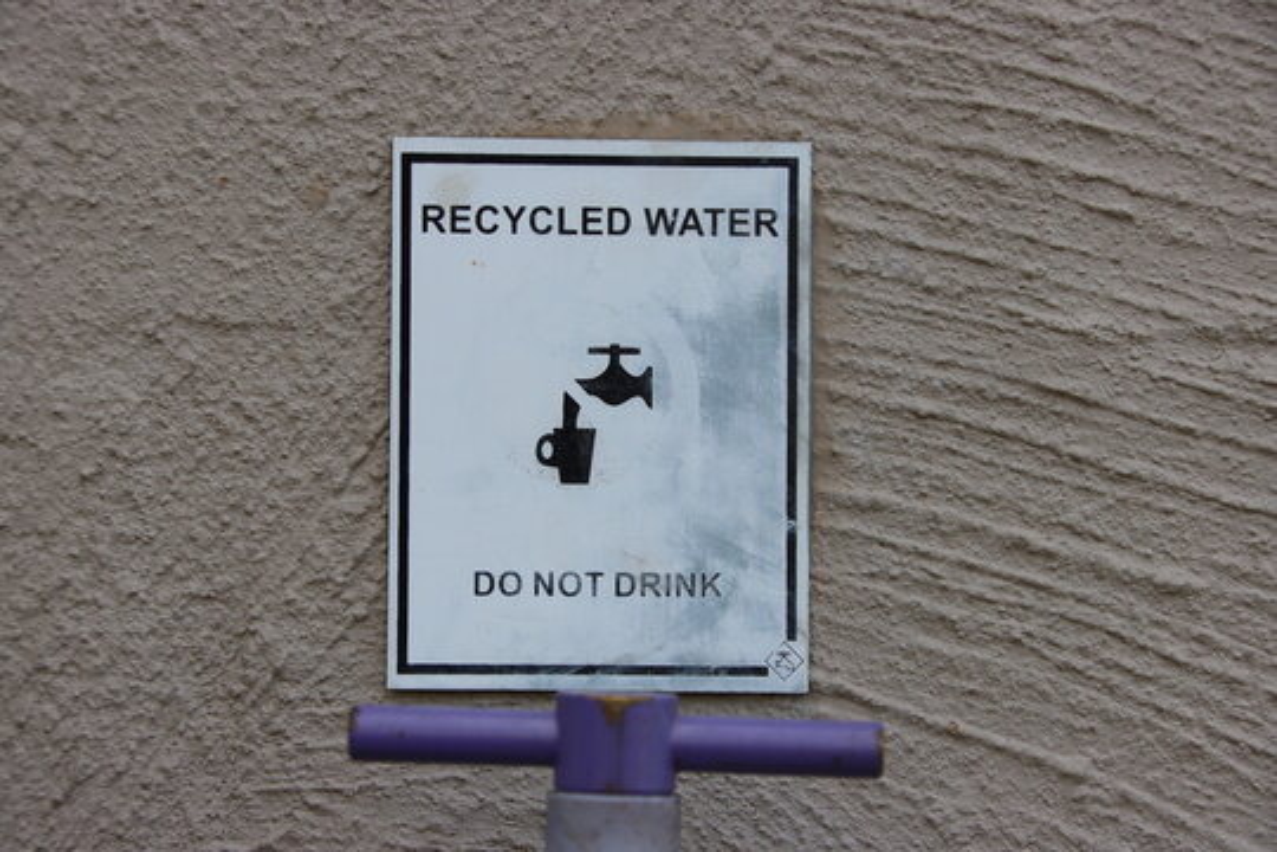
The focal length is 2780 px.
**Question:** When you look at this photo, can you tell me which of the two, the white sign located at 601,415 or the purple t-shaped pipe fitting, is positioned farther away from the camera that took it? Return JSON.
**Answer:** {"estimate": "white sign"}

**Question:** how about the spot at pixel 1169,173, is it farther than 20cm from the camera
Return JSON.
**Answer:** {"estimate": true}

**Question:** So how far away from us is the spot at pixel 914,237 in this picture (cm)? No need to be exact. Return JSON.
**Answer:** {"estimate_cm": 46}

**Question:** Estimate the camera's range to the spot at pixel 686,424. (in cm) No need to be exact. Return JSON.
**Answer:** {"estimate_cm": 46}

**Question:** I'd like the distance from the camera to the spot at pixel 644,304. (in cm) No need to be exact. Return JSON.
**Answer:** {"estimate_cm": 46}

